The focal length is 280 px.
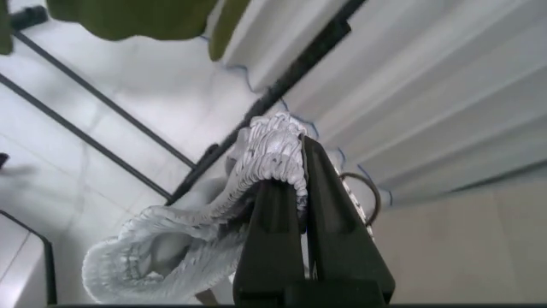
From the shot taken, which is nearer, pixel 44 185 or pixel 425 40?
pixel 44 185

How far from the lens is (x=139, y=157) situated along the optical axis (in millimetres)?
891

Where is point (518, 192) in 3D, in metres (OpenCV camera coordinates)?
(0.857, 0.129, 0.939)

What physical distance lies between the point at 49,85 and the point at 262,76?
76.1cm

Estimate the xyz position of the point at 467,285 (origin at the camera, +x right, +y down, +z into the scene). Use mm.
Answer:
(643, 425, 890)

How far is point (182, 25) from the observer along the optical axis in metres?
0.611

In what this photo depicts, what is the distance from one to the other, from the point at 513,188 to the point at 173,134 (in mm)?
1227

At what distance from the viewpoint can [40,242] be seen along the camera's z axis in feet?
1.602

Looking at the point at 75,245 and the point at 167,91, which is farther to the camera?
the point at 167,91

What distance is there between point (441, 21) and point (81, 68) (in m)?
1.210

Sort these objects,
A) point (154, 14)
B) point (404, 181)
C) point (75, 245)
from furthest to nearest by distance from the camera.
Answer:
point (404, 181) > point (75, 245) > point (154, 14)

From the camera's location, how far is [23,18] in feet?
2.744

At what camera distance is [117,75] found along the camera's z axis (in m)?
0.958

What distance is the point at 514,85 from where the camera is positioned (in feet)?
3.177

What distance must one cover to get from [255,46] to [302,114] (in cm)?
41.1

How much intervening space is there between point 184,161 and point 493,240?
1088 millimetres

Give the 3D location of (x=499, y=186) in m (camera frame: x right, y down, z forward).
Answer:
(0.844, 0.115, 1.002)

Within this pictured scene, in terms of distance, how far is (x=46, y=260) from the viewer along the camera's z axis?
48.7 cm

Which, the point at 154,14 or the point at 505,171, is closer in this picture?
the point at 154,14

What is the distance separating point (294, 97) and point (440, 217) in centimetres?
81.2

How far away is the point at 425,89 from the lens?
107.5cm

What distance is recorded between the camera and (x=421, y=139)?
49.27 inches

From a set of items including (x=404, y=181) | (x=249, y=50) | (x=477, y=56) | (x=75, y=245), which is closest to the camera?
(x=75, y=245)
